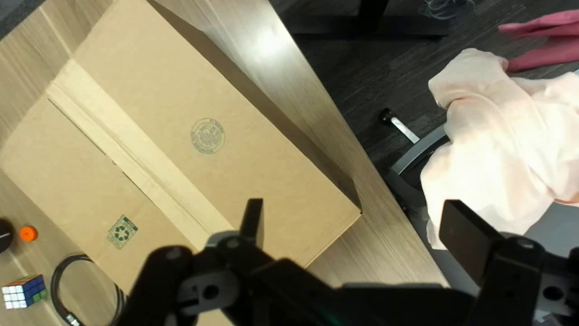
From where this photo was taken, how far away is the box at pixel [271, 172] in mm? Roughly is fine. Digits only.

464

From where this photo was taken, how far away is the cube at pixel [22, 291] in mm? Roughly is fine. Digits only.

794

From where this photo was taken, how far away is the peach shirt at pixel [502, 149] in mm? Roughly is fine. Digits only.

326

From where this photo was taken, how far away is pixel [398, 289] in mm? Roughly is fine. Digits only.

95

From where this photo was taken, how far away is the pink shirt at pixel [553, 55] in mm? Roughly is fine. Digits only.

387

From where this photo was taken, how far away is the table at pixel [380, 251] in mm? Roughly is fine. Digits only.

725

